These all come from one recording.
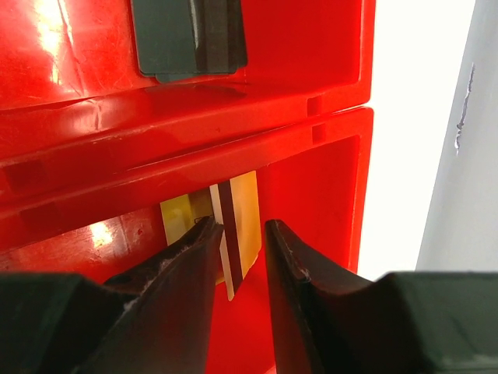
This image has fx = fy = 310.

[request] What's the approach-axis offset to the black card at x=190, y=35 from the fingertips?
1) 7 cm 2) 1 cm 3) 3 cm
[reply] 1
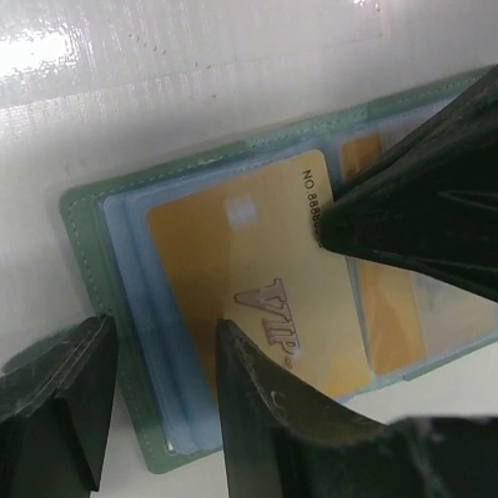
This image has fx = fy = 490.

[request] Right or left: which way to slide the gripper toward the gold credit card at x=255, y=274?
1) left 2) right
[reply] 2
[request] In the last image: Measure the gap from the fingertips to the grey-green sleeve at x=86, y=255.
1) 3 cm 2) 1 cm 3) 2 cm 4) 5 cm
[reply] 1
